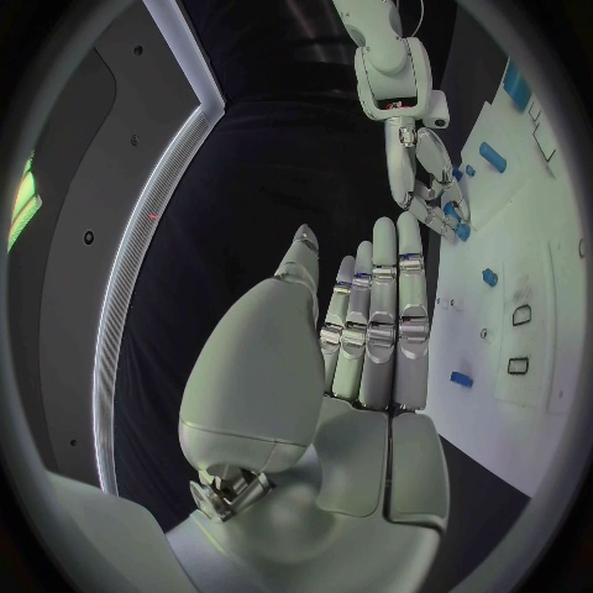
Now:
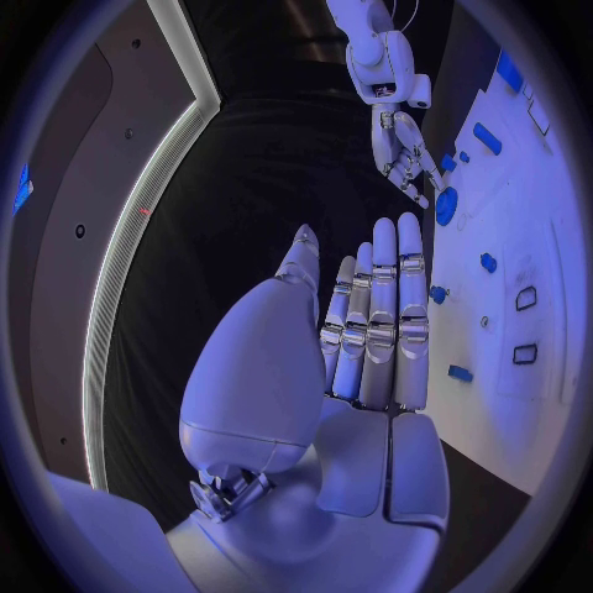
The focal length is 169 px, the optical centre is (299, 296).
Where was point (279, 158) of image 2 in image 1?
[286, 163]
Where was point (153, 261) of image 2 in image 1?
[162, 265]
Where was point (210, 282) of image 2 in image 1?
[220, 287]
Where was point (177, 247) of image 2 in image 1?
[186, 252]
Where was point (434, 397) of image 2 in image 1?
[434, 400]
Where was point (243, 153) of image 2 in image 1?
[250, 158]
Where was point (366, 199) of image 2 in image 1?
[372, 203]
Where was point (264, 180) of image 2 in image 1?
[272, 185]
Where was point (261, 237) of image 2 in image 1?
[270, 243]
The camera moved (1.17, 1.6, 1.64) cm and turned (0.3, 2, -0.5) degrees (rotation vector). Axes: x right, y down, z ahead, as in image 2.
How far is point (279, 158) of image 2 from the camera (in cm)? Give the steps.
Match in image 1: (286, 163)
Lens distortion: too large to triangulate
Depth by eye ≈ 73.3 cm
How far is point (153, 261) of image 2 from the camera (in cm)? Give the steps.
Match in image 1: (162, 265)
Lens distortion: too large to triangulate
Depth by eye ≈ 76.9 cm
